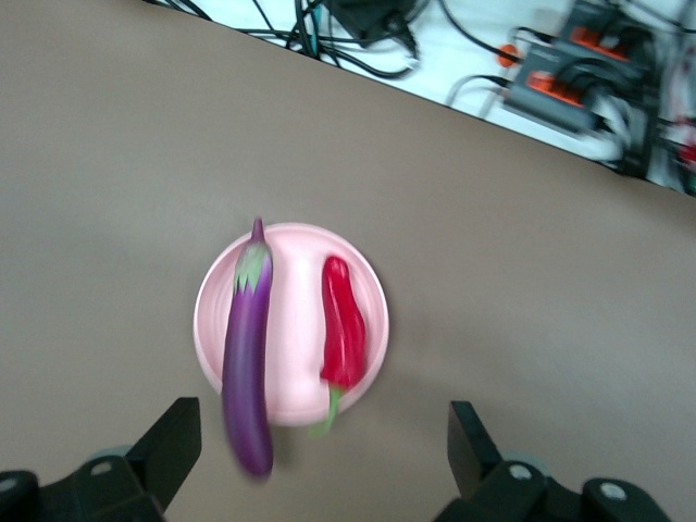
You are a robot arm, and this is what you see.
Question: I want the depth gap: how far behind the spot at <495, 501> is the pink plate at <290, 392>?
A. 521 millimetres
B. 348 millimetres
Answer: B.

Question: distance camera the spot at <157, 64>
A. 944 millimetres
B. 3753 millimetres
C. 1882 millimetres
D. 473 millimetres
Answer: D.

Question: the spot at <420, 231> further than 300 millimetres from cam
A. Yes
B. No
Answer: A.

Question: How far back from the lens is the spot at <552, 70>?
A. 786 millimetres
B. 441 millimetres
Answer: B.

Question: Checking: how far is the spot at <239, 500> from my camera right now?
A. 765 millimetres
B. 442 millimetres
C. 147 millimetres
D. 255 millimetres
Answer: B.

Question: Find out if the spot at <248, 239> is farther than 200 millimetres from the camera
A. Yes
B. No
Answer: A.

